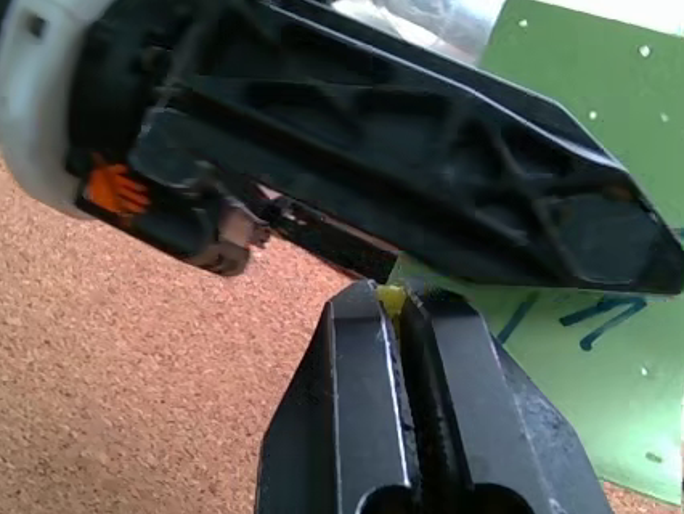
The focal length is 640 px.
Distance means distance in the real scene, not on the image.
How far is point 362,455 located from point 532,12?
0.294 ft

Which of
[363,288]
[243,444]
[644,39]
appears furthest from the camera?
[243,444]

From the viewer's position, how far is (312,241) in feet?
0.38

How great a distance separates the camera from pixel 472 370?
0.226 feet

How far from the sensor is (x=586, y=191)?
0.316 feet

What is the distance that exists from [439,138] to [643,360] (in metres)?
0.05

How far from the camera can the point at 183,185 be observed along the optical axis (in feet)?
0.34

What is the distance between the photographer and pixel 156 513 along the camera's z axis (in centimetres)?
17.7

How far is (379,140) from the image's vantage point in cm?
9.6

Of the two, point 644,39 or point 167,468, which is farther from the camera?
point 167,468

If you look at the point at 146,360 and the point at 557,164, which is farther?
the point at 146,360

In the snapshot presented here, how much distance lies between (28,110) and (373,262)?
0.211 ft

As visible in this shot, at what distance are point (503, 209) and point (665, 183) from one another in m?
0.03

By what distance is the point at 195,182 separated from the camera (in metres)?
0.10

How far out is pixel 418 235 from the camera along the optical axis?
9.7 centimetres

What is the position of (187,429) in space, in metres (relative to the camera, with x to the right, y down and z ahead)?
(-0.050, 0.056, 0.200)

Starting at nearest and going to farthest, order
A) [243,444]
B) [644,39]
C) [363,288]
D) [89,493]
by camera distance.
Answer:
1. [363,288]
2. [644,39]
3. [89,493]
4. [243,444]

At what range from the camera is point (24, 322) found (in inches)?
8.51

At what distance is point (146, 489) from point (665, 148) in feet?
0.52

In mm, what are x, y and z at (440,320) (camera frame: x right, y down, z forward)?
(12, 8, 76)

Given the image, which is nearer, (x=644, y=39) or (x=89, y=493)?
(x=644, y=39)

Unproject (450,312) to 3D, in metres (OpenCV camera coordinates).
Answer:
(0.013, 0.007, 0.078)

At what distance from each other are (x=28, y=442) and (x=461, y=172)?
158mm
